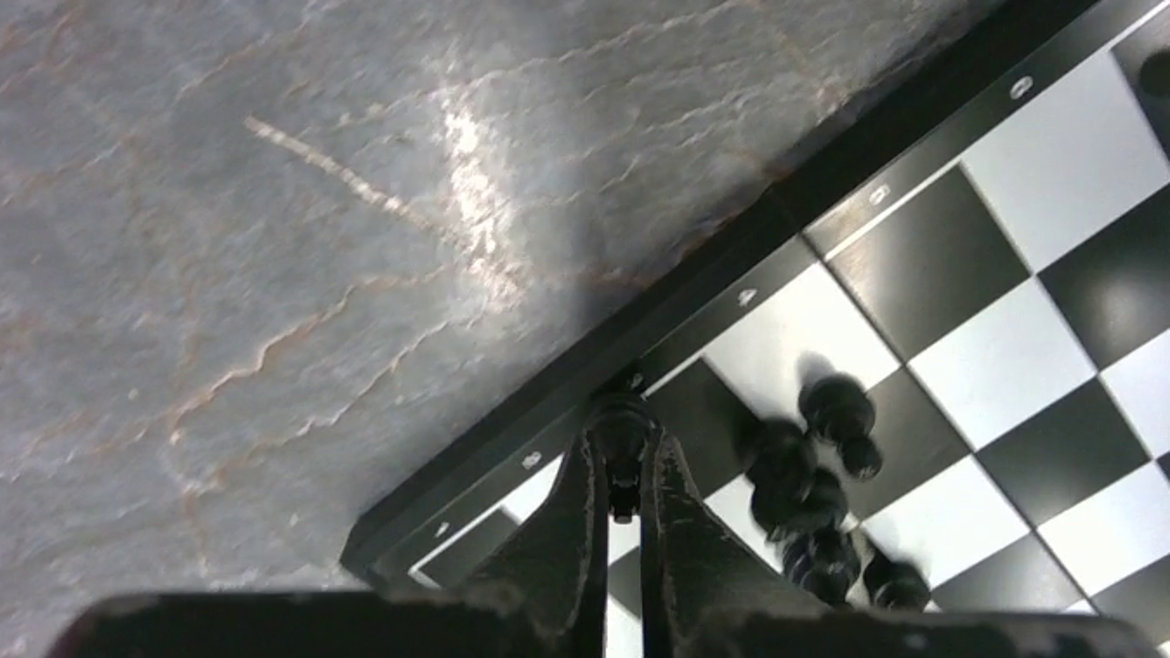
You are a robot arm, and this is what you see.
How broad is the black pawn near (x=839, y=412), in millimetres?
13 millimetres
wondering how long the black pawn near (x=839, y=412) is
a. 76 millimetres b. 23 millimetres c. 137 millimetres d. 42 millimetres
b. 23 millimetres
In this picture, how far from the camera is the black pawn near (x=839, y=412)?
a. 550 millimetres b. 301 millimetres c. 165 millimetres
c. 165 millimetres
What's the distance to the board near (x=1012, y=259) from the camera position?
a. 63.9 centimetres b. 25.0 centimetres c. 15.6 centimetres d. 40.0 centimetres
c. 15.6 centimetres
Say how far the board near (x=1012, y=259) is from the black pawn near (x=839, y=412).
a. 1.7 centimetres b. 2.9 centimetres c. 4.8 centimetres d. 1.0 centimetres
c. 4.8 centimetres
